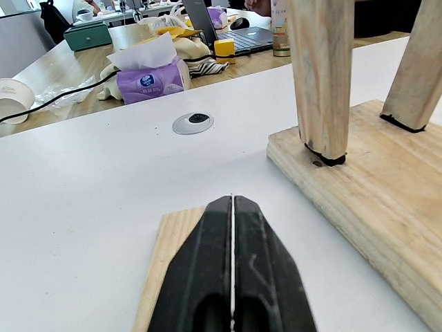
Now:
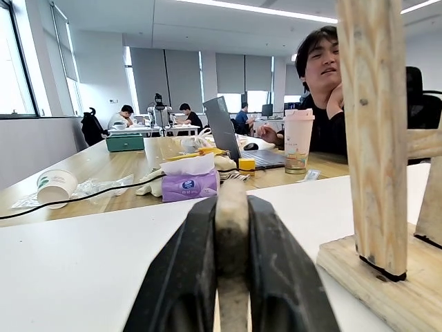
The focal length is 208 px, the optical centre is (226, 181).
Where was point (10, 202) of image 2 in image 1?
out of view
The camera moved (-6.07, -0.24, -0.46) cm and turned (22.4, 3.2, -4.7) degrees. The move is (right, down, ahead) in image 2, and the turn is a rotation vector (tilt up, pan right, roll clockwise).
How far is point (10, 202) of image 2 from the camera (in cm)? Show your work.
Match in image 1: out of view, so can't triangulate
Depth by eye ≈ 40.6 cm
